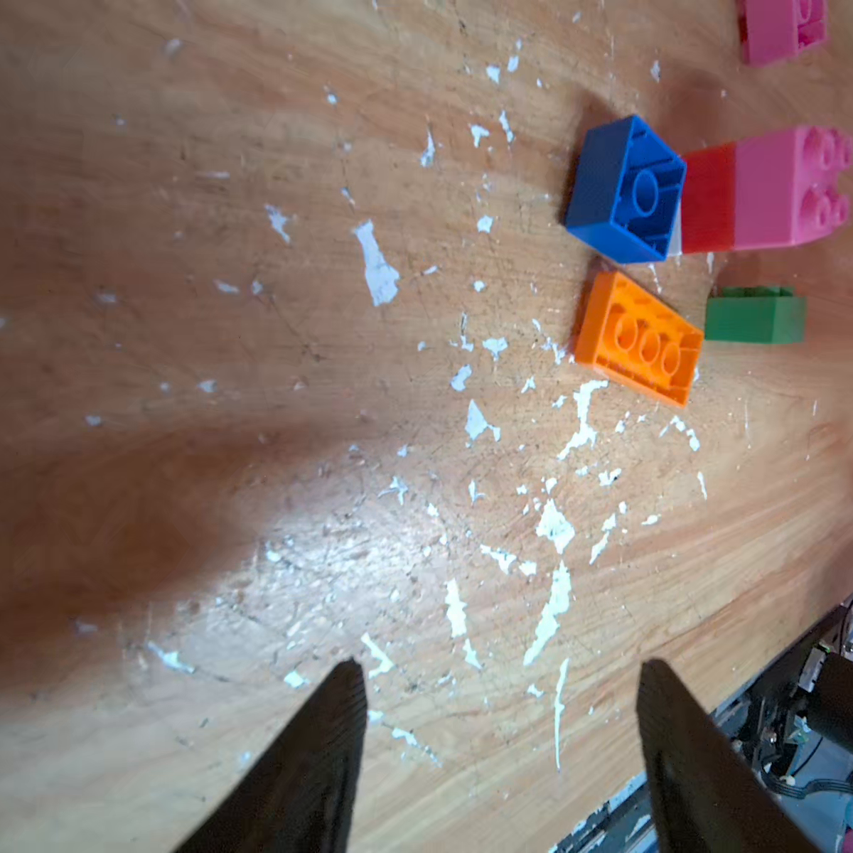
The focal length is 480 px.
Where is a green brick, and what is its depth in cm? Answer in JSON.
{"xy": [754, 315], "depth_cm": 21.1}
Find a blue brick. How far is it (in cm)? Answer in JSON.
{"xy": [630, 173], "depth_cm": 15.2}
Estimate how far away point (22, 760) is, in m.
0.095
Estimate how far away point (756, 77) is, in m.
0.225
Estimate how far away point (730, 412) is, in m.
0.259
